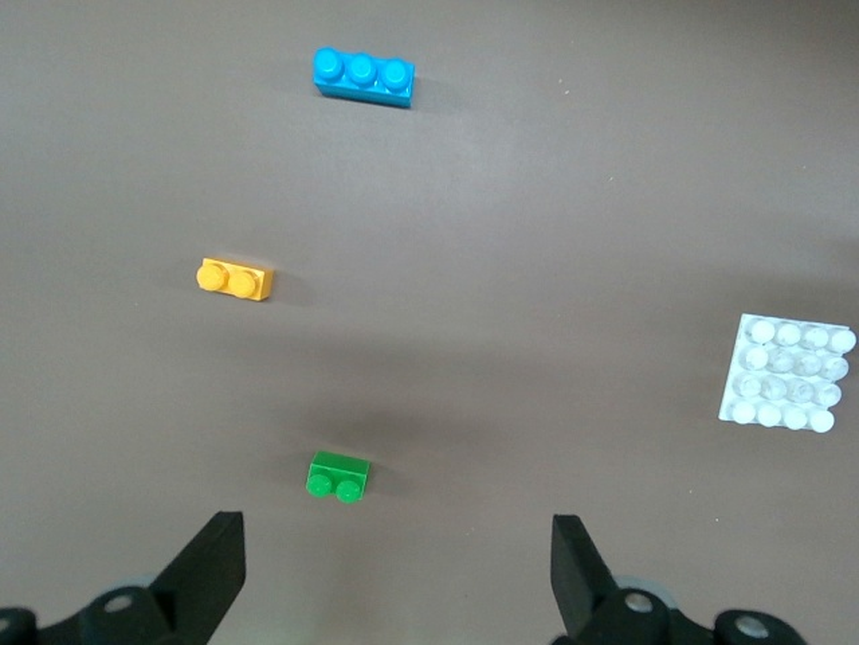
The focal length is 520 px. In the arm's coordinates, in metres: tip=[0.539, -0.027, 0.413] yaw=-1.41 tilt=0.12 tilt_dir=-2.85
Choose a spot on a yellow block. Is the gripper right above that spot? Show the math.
Yellow block: at (243, 281)
Where the gripper would land: (418, 305)
Offset right in the picture ≈ -0.173 m
Offset up in the picture ≈ 0.036 m
Picture right, in the arm's axes = (cos(yaw), sin(yaw)) = (cos(-1.41), sin(-1.41)) = (0.160, -0.987)
Picture up, in the arm's axes = (-sin(yaw), cos(yaw)) = (0.987, 0.160)
Move = offset right · picture right + offset up · picture up = -0.173 · (0.160, -0.987) + 0.036 · (0.987, 0.160) = (0.008, 0.177) m
Goal = tip + move = (0.539, -0.027) + (0.008, 0.177) = (0.547, 0.150) m
Distance to move = √(0.008² + 0.177²) = 0.177 m
Lined up (within 0.02 m)? 0.177 ≥ 0.02, so no
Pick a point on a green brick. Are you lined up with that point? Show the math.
Green brick: at (336, 473)
Where the gripper would land: (418, 305)
Offset right in the picture ≈ -0.094 m
Offset up in the picture ≈ -0.177 m
Picture right, in the arm's axes = (cos(yaw), sin(yaw)) = (cos(-1.41), sin(-1.41)) = (0.160, -0.987)
Picture up, in the arm's axes = (-sin(yaw), cos(yaw)) = (0.987, 0.160)
Move = offset right · picture right + offset up · picture up = -0.094 · (0.160, -0.987) + (-0.177) · (0.987, 0.160) = (-0.190, 0.064) m
Goal = tip + move = (0.539, -0.027) + (-0.190, 0.064) = (0.349, 0.037) m
Distance to move = √((-0.190)² + 0.064²) = 0.200 m
Lined up (within 0.02 m)? 0.200 ≥ 0.02, so no
